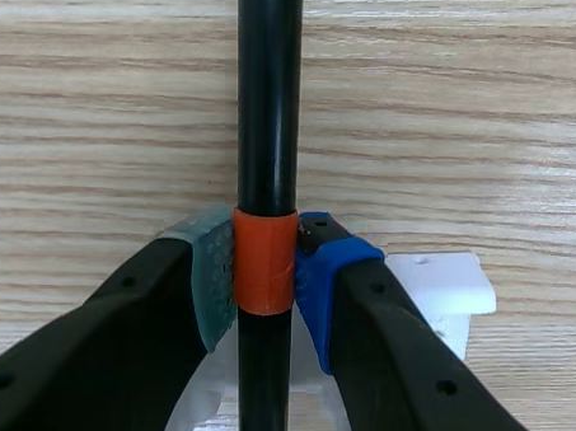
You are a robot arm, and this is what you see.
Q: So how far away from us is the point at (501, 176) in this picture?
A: 5.0 inches
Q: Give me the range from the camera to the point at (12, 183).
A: 5.2 inches
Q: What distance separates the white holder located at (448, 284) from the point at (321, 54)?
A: 2.5 inches
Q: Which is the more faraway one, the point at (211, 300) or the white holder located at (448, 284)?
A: The white holder located at (448, 284)
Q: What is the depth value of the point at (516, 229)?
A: 5.2 inches
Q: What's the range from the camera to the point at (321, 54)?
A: 4.5 inches
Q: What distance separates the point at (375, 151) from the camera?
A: 4.9 inches
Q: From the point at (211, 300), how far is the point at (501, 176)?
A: 3.1 inches
